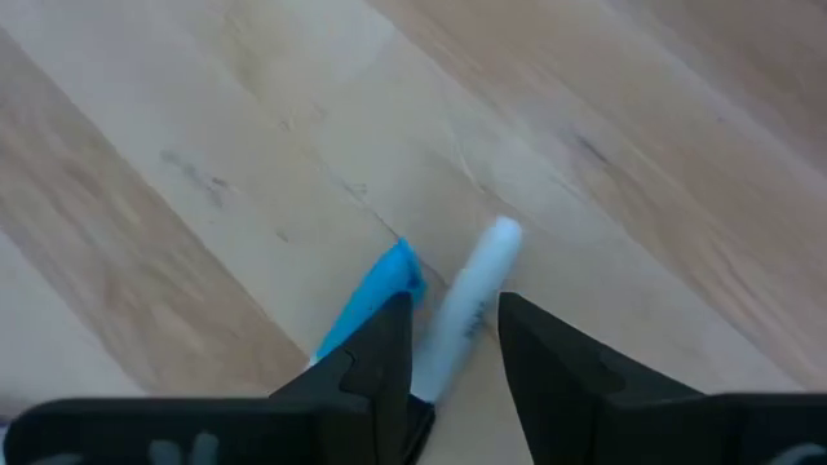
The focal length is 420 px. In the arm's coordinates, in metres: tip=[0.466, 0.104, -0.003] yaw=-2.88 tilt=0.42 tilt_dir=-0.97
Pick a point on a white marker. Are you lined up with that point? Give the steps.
White marker: at (446, 342)
Where the gripper would land: (455, 305)
Gap right in the picture ≈ -0.003 m
Gap up in the picture ≈ -0.010 m
Picture right, in the arm's axes = (cos(yaw), sin(yaw)) = (cos(-2.88), sin(-2.88)) = (-0.966, -0.259)
Picture up, in the arm's axes = (-sin(yaw), cos(yaw)) = (0.259, -0.966)
Move = gap right · picture right + gap up · picture up = -0.003 · (-0.966, -0.259) + (-0.010) · (0.259, -0.966) = (0.000, 0.010) m
Goal = tip + move = (0.466, 0.104) + (0.000, 0.010) = (0.466, 0.114) m
Length of the move = √(0.000² + 0.010²) = 0.010 m
Lined up (within 0.02 m)? 0.010 < 0.02, so yes
